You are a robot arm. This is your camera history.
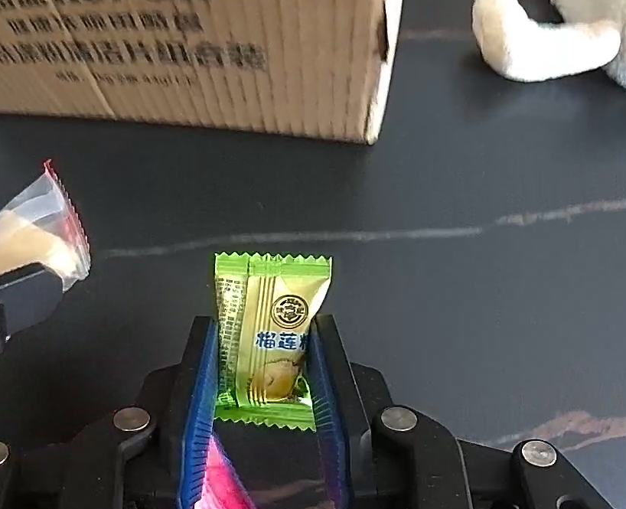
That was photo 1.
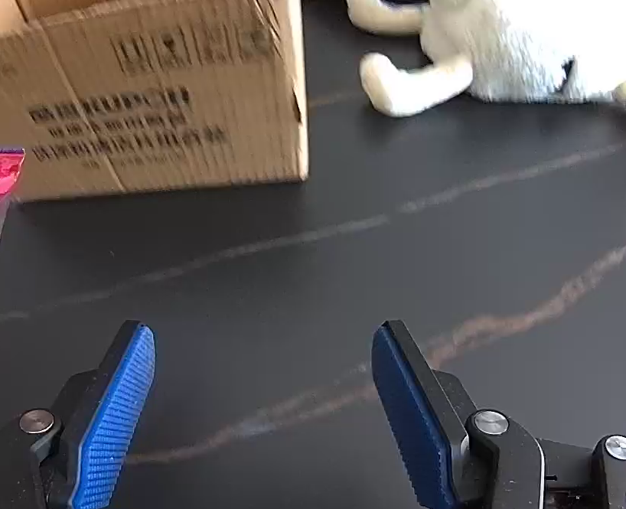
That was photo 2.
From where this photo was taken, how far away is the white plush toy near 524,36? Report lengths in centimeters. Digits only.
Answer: 30.3
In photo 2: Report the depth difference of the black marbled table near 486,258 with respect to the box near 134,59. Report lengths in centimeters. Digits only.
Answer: 7.1
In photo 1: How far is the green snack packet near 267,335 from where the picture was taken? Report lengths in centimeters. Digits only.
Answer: 11.8
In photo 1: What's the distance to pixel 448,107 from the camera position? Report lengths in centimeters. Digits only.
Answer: 22.3
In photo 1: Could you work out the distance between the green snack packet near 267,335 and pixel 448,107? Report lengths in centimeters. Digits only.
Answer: 16.1
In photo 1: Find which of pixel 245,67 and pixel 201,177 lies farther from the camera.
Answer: pixel 201,177
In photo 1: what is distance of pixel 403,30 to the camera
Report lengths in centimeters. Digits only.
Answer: 24.6
